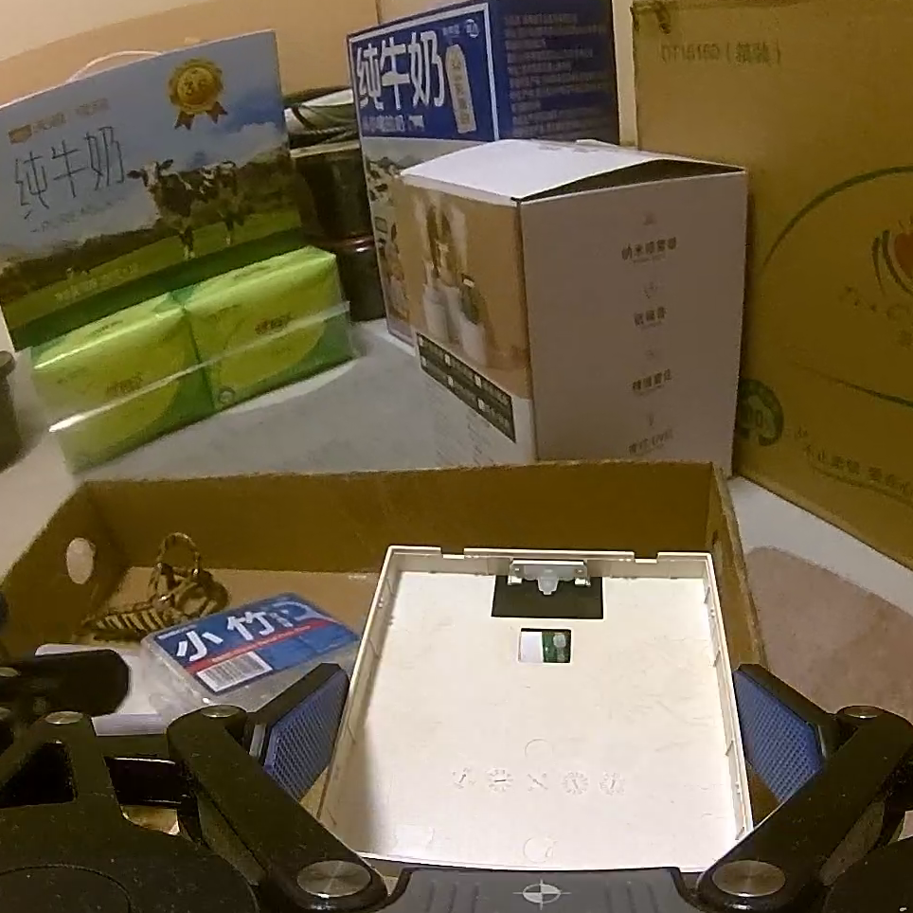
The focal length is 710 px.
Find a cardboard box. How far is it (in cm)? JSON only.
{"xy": [570, 278], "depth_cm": 28.2}
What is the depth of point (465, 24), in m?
0.35
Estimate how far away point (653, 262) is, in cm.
30.1
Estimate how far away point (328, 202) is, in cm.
58.8
